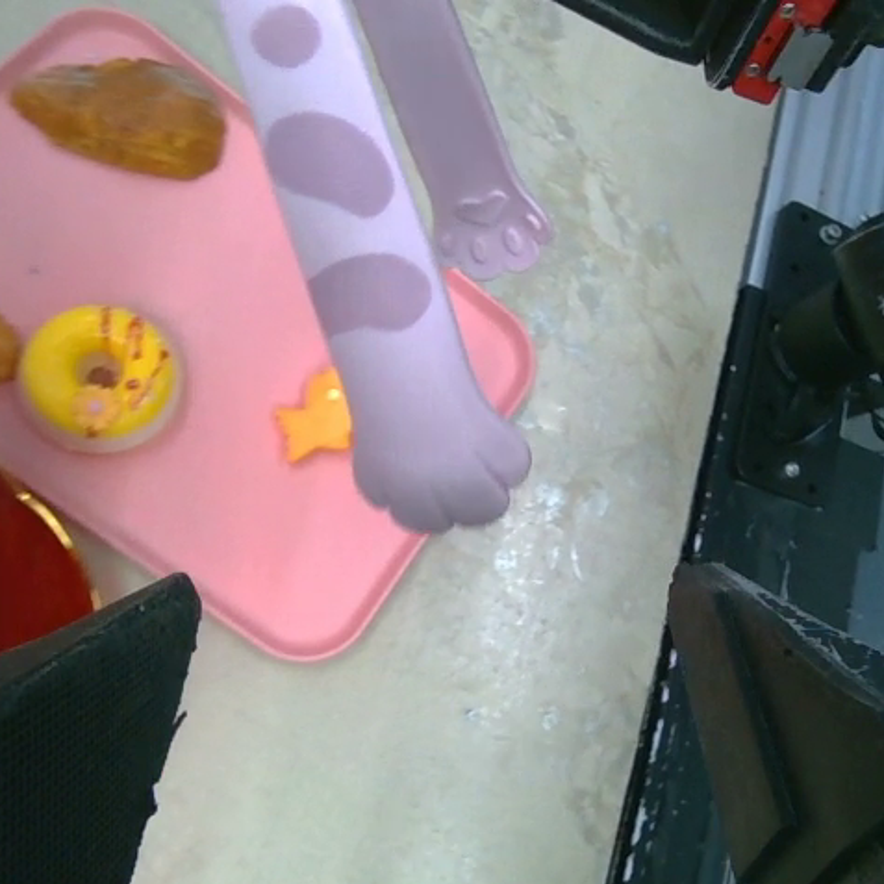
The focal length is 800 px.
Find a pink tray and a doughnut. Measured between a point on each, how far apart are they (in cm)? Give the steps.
Pink tray: at (52, 232), depth ≈ 38.8 cm
Doughnut: at (97, 366), depth ≈ 36.0 cm
Difference in the image plane ≈ 7.8 cm
Depth difference = 38.8 − 36.0 = 2.8 cm
Distance = √(difference in the image plane² + depth difference²) = √(7.8² + 2.8²) = 8.3 cm
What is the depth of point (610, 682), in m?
0.44
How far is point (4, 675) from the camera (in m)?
0.09
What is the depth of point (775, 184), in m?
0.54
